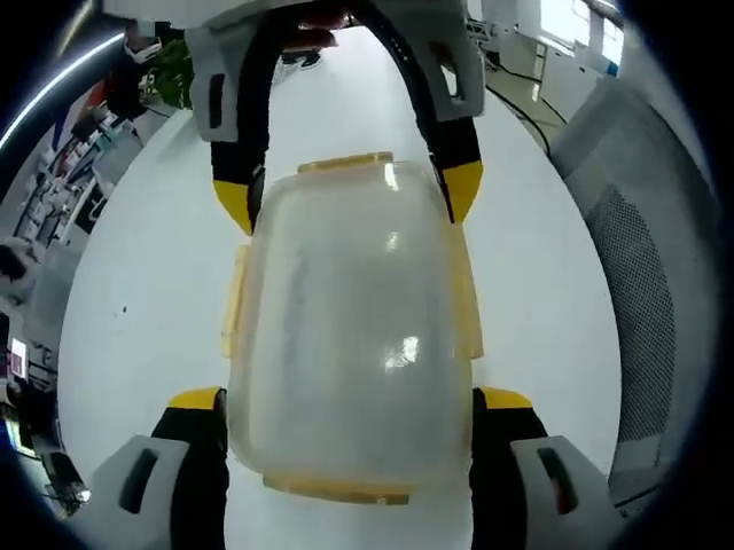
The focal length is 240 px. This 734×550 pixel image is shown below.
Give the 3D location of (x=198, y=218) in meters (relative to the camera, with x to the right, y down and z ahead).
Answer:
(-0.214, -0.079, 0.261)

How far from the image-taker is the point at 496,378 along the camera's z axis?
13.6 centimetres

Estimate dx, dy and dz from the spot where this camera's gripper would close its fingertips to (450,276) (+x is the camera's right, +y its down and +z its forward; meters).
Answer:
(0.056, -0.051, 0.017)

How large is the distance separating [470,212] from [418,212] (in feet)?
0.21

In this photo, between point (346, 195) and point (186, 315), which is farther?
point (186, 315)

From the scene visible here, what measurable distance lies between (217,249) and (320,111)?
0.854 feet

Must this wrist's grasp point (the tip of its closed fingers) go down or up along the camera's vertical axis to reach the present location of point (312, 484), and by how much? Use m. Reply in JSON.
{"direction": "down", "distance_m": 0.061}

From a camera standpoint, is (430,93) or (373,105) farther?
(373,105)

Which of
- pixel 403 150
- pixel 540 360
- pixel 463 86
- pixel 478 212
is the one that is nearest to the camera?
pixel 463 86

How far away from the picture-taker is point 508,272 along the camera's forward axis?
0.16 m

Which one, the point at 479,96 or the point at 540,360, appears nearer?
the point at 479,96

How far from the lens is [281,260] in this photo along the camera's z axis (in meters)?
0.16

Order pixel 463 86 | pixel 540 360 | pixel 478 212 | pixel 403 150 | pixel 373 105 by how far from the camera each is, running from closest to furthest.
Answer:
pixel 463 86
pixel 540 360
pixel 478 212
pixel 403 150
pixel 373 105

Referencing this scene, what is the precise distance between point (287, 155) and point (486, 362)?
308 mm

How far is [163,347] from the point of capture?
0.19 m

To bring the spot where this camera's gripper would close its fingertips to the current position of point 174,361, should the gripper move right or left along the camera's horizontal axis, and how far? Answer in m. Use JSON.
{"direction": "left", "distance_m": 0.189}

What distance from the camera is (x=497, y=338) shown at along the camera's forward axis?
0.483 feet

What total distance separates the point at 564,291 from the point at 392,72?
48.2 cm

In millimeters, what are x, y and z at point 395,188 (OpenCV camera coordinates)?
(25, -66, 170)

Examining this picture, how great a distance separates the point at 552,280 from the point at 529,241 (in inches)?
1.55

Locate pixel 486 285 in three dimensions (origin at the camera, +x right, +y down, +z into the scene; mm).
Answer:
(93, 6, 163)

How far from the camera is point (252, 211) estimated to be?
0.413ft

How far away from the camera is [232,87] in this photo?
67 mm

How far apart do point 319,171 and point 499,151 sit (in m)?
0.21

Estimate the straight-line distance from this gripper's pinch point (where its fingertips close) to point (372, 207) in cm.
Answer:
10.7

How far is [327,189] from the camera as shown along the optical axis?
0.17 metres

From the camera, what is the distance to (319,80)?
0.39 metres
